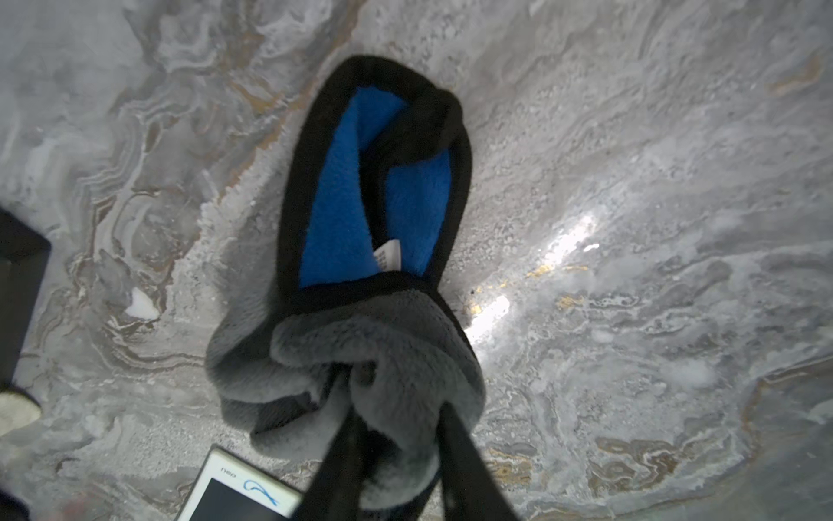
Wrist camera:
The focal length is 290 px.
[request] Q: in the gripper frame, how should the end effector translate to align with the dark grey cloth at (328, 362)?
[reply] Left: 1.0 in; up: 0.7 in.
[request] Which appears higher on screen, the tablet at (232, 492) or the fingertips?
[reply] The fingertips.
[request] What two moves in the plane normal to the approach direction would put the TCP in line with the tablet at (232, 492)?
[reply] Left: 5.4 in; down: 6.5 in.
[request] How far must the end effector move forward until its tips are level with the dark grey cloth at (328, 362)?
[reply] 0.3 in.
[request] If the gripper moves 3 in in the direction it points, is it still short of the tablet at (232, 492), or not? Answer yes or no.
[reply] No.
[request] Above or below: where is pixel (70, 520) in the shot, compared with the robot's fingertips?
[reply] Below.
